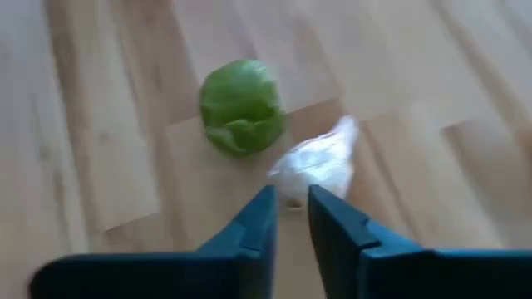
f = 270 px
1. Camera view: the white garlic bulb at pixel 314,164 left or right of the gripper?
right
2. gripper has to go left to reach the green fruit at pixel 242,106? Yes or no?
yes
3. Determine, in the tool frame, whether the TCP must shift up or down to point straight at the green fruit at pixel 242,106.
up
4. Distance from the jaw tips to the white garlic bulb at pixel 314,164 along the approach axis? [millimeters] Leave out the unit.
27
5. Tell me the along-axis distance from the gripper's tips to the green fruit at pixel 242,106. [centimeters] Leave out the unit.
3.3
